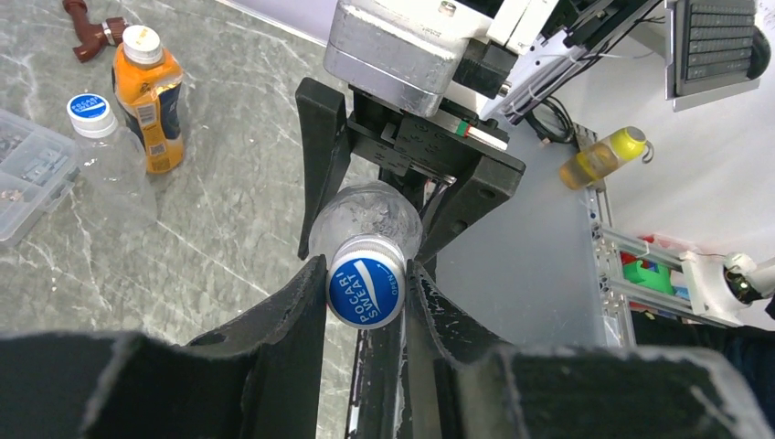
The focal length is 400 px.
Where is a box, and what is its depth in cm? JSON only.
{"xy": [38, 169], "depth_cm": 43.8}
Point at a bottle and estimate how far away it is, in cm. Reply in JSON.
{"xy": [146, 72], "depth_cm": 37.6}
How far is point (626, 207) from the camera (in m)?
1.658
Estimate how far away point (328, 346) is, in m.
0.071
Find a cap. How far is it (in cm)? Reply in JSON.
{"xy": [92, 119], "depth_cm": 32.0}
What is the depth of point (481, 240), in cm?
72.3
